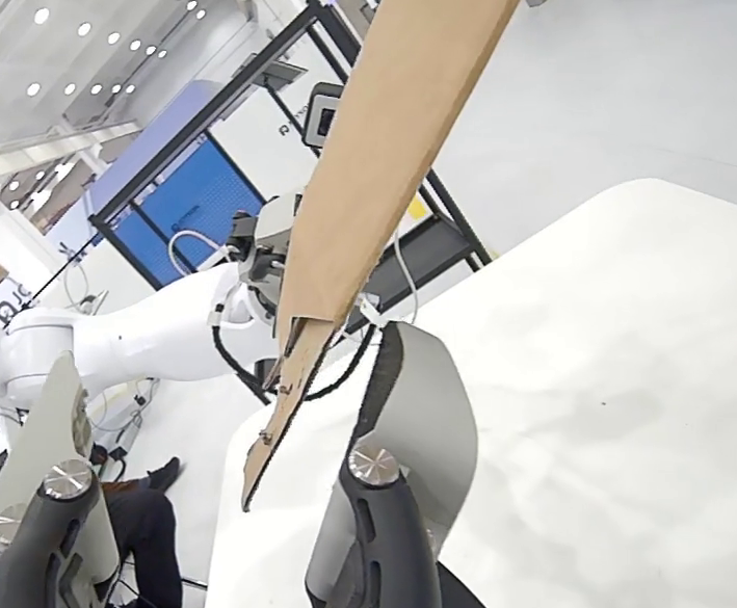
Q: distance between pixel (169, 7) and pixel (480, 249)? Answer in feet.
about 16.3 ft
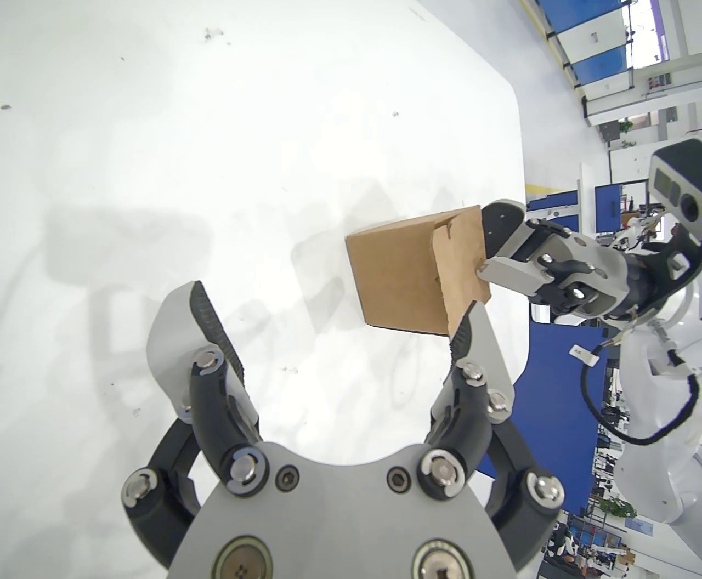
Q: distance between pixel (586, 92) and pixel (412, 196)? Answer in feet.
about 21.9 ft
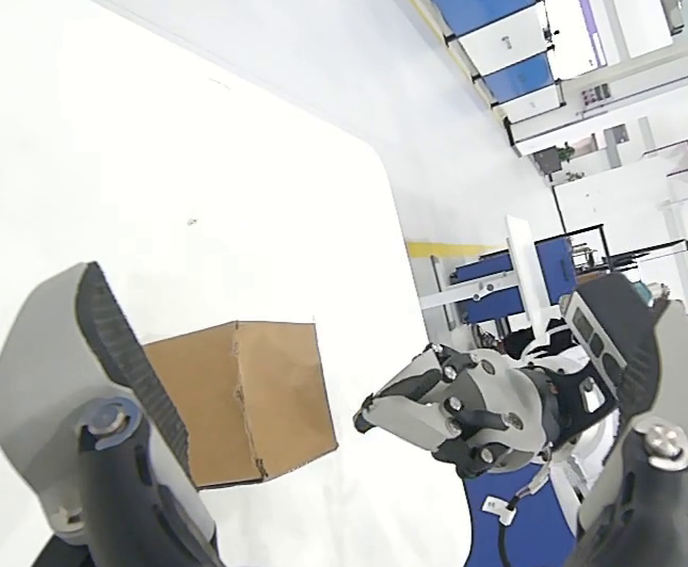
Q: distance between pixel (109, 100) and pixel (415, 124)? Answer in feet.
about 11.4 ft
